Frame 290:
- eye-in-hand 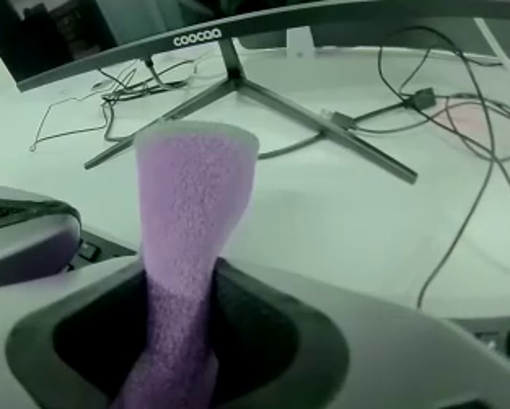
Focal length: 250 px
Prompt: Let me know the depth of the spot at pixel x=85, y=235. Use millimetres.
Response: 151

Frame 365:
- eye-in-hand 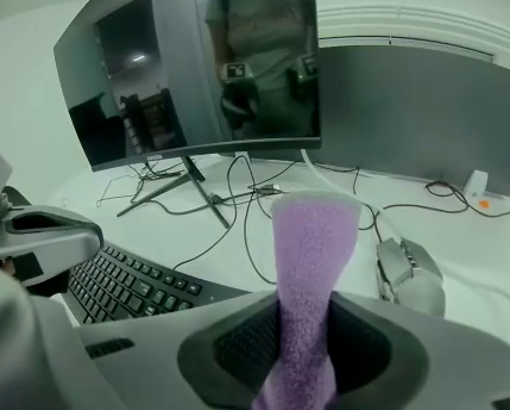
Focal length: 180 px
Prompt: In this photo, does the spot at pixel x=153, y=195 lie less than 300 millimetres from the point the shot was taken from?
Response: no

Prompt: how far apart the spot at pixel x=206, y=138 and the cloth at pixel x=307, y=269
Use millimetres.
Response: 264

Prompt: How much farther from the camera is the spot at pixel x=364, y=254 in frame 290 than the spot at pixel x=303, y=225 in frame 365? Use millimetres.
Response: 62

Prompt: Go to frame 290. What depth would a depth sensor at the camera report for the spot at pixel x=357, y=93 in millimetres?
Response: 262

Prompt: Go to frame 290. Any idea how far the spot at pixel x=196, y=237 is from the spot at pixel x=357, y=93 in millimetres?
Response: 256

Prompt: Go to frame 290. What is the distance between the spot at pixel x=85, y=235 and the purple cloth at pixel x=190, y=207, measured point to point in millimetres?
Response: 112

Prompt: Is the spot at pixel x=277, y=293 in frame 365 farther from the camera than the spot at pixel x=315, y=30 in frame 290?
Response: no

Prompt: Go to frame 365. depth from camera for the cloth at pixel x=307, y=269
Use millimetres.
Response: 92

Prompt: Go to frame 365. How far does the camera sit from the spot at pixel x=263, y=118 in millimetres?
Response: 236

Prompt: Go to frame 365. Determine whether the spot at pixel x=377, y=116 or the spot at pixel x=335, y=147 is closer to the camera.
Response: spot at pixel x=377, y=116

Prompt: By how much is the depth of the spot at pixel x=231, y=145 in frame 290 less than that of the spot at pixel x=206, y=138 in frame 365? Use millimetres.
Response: 183

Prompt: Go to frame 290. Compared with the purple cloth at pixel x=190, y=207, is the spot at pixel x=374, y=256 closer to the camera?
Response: no

